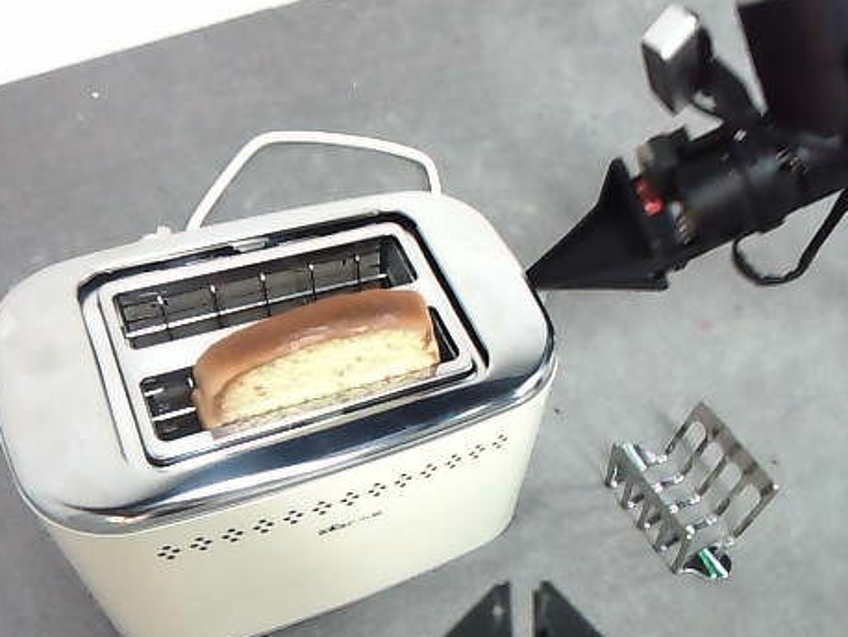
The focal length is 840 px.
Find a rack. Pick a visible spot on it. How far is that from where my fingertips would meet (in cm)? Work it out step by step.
Where the fingertips would meet: pixel (522, 609), depth ≈ 13.3 cm
Rack: pixel (689, 484), depth ≈ 59.6 cm
Forward = object depth - fingertip depth = 59.6 - 13.3 = 46.3 cm
Right of the fingertips ≈ 11.8 cm
Down from the fingertips ≈ 0.4 cm
Distance = √(forward² + right² + down²) = √(46.3² + 11.8² + 0.4²) = 47.8 cm
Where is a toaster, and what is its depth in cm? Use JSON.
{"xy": [289, 523], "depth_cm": 38.1}
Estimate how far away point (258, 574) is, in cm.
41.0
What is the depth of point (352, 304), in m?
0.359
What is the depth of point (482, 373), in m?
0.402
